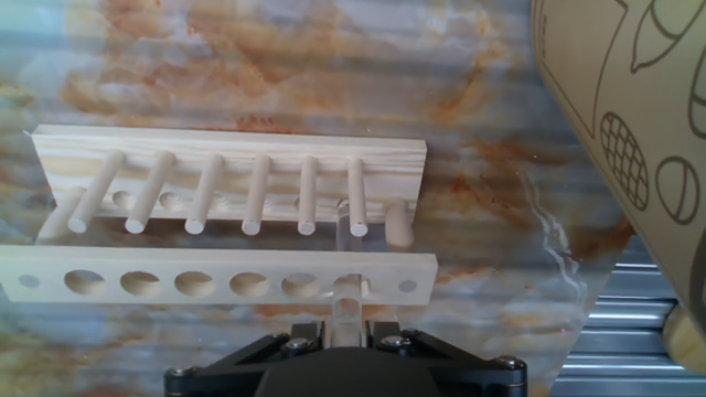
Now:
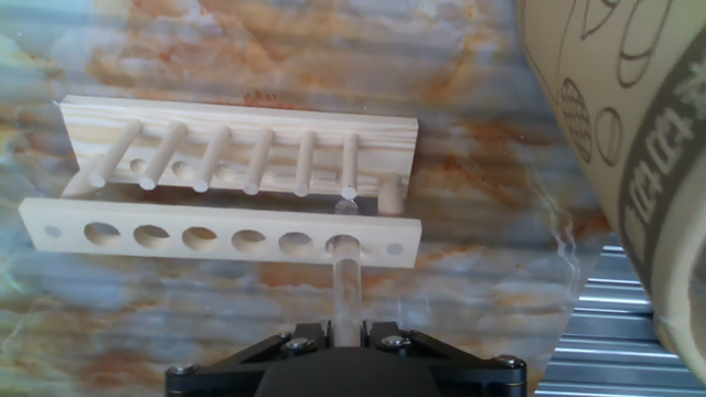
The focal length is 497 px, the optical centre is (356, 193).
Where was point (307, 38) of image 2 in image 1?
[306, 58]
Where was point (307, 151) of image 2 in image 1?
[309, 181]
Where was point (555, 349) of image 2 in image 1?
[562, 366]
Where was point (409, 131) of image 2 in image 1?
[417, 155]
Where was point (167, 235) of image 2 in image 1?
[157, 279]
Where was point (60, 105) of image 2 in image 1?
[32, 135]
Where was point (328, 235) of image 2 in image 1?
[336, 275]
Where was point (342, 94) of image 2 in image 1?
[344, 116]
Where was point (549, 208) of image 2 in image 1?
[559, 228]
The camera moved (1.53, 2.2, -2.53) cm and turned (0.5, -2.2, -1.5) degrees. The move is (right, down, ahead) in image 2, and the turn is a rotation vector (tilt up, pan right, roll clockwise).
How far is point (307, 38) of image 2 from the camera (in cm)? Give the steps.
Same point in image 1: (306, 58)
Lens distortion: small
Without the rotation = (306, 58) rotated by (-0.5, 2.2, 1.5) degrees = (329, 62)
Shift in y = 62 − 38 = 24 px
Pixels from centre = 62 − 193 = -131 px
Depth = (focal length × move down − pixels from centre × move ahead) ÷ shift = (497 × 2.2 − (-131) × (-2.53)) ÷ 24 = (1093.4 − 331.43) ÷ 24 = 761.97 ÷ 24 = 31.7 cm
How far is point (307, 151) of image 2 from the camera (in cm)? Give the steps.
Same point in image 1: (309, 181)
Lens distortion: small
Without the rotation = (309, 181) rotated by (-0.5, 2.2, 1.5) degrees = (328, 184)
Shift in y = 184 − 151 = 33 px
Pixels from centre = 184 − 193 = -9 px
Depth = (focal length × move down − pixels from centre × move ahead) ÷ shift = (497 × 2.2 − (-9) × (-2.53)) ÷ 33 = (1093.4 − 22.77) ÷ 33 = 1070.63 ÷ 33 = 32.4 cm
